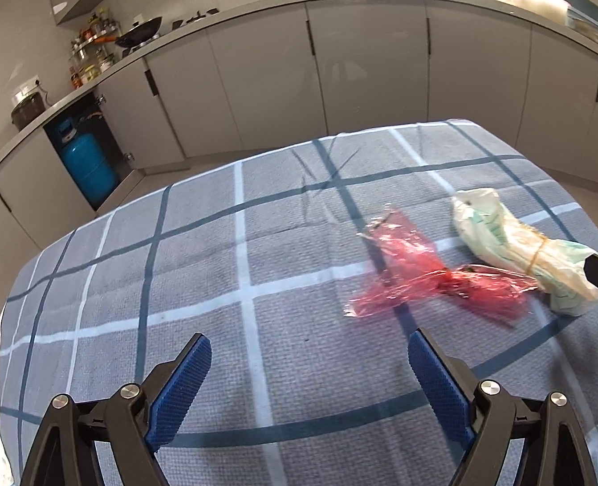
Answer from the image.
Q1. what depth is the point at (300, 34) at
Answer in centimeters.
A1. 81.6 centimeters

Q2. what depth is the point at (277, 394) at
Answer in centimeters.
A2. 15.0 centimeters

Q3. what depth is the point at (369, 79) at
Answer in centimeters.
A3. 90.0 centimeters

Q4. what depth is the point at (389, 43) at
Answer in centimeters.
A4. 76.2 centimeters

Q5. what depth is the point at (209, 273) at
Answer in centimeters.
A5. 23.0 centimeters

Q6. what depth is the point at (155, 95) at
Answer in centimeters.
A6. 112.2 centimeters

